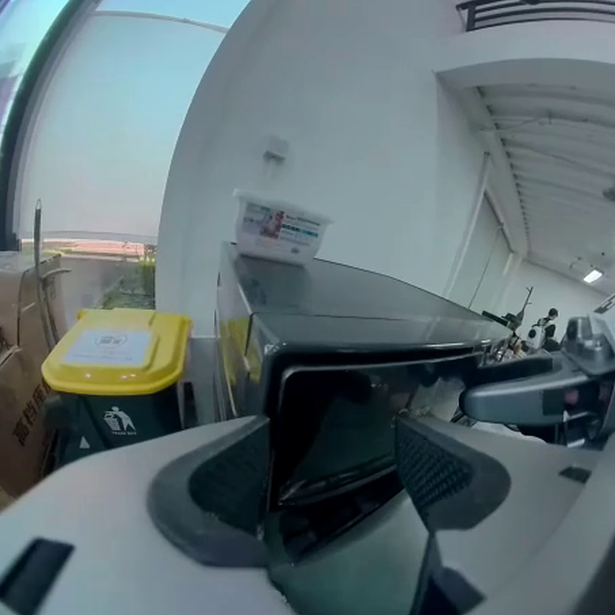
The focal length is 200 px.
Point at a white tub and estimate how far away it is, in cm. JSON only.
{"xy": [280, 228], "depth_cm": 29.5}
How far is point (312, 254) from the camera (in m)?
0.339
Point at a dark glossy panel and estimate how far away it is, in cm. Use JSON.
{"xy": [345, 407], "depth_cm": 10.0}
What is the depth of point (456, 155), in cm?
123.9
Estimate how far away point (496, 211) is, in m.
2.346
